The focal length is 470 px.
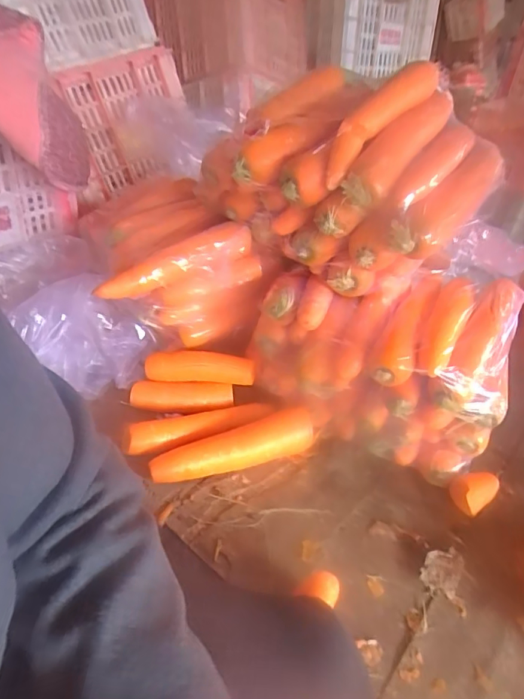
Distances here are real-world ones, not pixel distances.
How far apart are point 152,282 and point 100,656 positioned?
1.473 feet

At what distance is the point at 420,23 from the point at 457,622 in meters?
1.79

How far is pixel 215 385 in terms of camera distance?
2.238 ft

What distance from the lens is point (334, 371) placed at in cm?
57.7

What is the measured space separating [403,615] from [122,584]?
35.6 cm

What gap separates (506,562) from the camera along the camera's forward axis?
1.756 ft

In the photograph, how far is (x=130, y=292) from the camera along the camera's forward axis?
60.1 centimetres

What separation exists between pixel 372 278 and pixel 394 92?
23.4 centimetres

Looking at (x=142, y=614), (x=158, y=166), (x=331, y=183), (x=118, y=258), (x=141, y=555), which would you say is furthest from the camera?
(x=158, y=166)

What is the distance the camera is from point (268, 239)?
644mm

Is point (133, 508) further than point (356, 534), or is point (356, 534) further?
point (356, 534)

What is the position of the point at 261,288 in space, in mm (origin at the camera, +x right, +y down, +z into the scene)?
(-1, -92, 699)

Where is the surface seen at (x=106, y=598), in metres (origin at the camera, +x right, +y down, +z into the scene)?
(-0.083, 0.134, 0.251)

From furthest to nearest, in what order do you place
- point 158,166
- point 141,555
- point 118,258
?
1. point 158,166
2. point 118,258
3. point 141,555

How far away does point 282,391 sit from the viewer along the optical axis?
64.1 centimetres

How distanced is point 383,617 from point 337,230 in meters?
0.43

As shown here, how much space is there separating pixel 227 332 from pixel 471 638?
1.567 ft

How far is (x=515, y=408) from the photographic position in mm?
734

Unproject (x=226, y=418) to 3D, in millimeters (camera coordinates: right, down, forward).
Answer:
(-50, 96, 648)

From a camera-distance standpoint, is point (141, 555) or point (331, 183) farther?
point (331, 183)

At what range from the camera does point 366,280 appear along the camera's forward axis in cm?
60.7

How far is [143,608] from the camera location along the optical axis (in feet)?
0.86

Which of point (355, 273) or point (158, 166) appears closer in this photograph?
point (355, 273)
